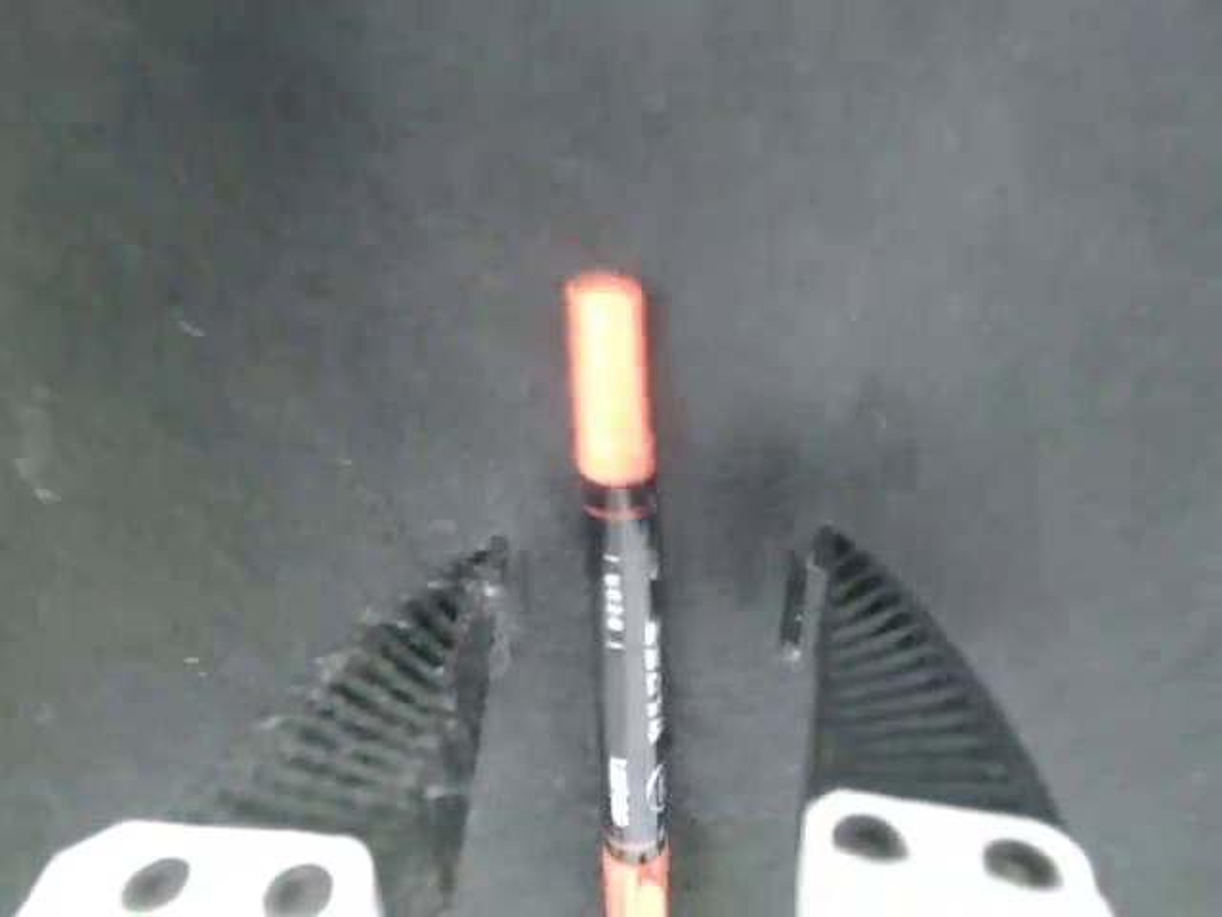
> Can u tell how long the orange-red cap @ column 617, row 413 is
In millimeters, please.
30
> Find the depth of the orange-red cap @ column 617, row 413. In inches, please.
4.6
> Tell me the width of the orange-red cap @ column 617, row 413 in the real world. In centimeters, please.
1.1
